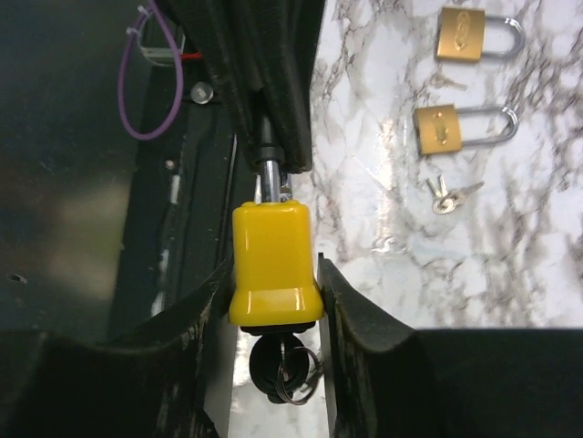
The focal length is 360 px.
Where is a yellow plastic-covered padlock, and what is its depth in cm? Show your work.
Position in the image: (276, 287)
Edges: (269, 203), (277, 324)
Apparent span = √((277 − 269)² + (324 − 203)²) = 121 px
Real span ≈ 3.4 cm
Depth = focal length × real span ÷ apparent span = 360 × 3.4 ÷ 121 = 10.1 cm
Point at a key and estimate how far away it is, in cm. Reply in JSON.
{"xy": [438, 79], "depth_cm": 43.5}
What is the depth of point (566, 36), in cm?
42.6
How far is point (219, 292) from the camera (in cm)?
10.6
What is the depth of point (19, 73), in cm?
50.0
